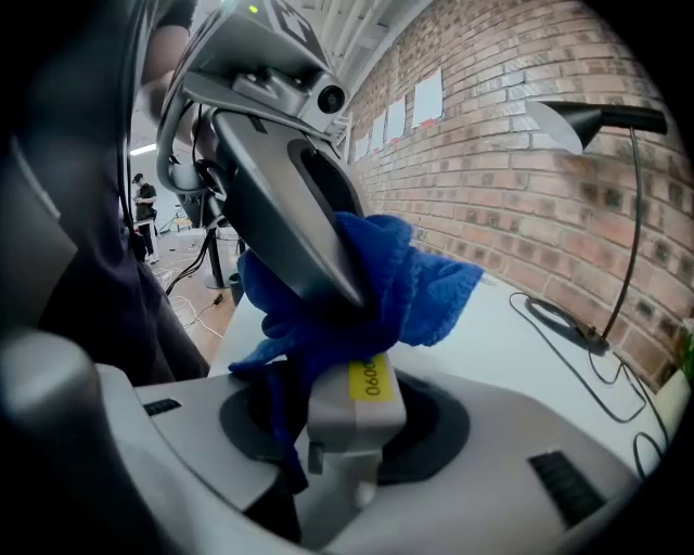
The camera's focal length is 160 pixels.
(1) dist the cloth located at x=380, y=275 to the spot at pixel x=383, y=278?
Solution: 2 mm.
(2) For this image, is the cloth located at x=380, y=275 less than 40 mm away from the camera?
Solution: No.
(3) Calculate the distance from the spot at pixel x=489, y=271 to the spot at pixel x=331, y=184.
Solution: 539 mm.
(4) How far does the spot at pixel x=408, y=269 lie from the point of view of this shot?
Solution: 72 mm.
